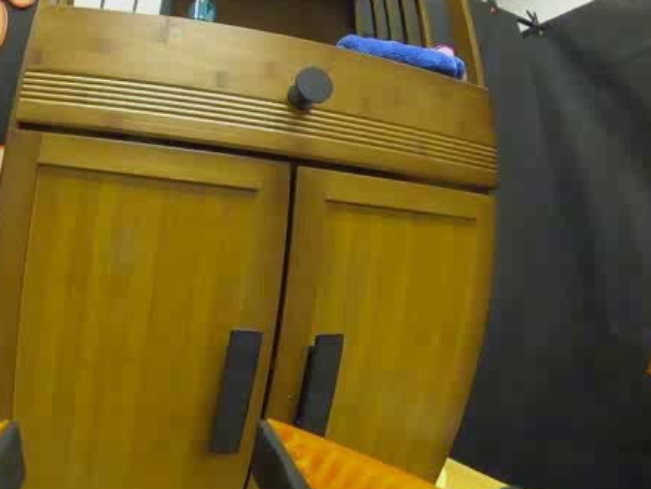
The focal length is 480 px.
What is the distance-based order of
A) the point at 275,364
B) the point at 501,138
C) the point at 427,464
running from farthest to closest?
the point at 501,138, the point at 427,464, the point at 275,364

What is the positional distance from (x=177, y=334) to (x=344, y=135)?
276 mm

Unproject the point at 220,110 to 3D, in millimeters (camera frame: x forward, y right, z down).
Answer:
(422, -94, -144)

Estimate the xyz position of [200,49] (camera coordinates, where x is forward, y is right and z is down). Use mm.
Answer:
(419, -113, -219)

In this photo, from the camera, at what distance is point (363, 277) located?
488 millimetres

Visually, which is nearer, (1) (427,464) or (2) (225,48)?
(2) (225,48)

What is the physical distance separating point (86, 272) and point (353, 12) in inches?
33.99

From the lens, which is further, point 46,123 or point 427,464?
point 427,464

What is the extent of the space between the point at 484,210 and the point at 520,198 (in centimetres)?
72.0

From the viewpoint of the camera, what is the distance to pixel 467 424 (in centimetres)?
114.4

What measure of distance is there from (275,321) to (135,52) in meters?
0.326

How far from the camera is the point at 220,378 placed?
0.402 metres

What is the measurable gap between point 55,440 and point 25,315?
0.481 ft

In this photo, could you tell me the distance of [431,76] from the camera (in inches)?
20.88

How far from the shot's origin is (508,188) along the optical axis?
3.749 ft

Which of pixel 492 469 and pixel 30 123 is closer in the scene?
pixel 30 123

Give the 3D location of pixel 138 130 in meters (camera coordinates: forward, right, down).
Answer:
(0.385, -0.164, -0.116)

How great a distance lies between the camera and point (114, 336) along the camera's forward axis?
0.383 metres

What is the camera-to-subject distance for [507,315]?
115.9 centimetres

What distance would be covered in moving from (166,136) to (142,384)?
0.263 meters

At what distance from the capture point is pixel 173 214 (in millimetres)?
405

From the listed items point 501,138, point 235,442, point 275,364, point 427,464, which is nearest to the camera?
point 235,442

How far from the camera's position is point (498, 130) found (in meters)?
1.136
